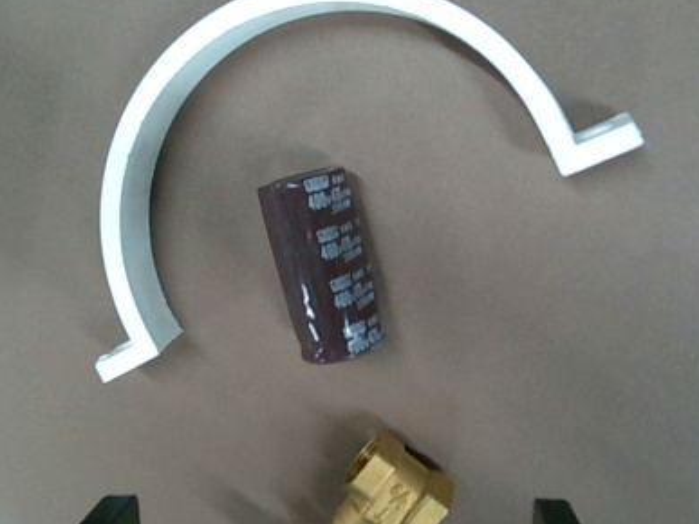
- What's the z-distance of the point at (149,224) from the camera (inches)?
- Around 10.2 in.
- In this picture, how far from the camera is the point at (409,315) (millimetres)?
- 252 mm, roughly.
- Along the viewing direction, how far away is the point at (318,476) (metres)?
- Looks like 0.273 m.
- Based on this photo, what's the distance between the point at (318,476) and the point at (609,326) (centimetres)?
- About 12.4 cm apart.
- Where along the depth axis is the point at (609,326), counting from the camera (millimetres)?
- Depth: 241 mm.
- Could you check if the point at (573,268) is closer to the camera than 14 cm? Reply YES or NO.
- NO
